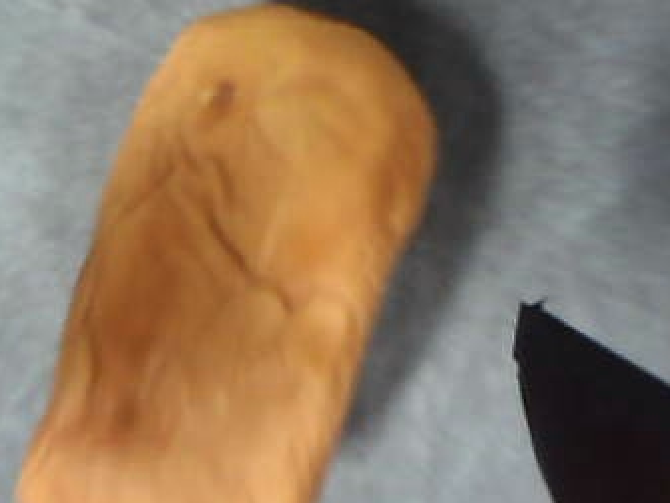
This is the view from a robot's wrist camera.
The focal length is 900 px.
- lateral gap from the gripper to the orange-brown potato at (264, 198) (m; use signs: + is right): +0.004
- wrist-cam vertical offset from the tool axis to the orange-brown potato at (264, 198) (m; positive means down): -0.020
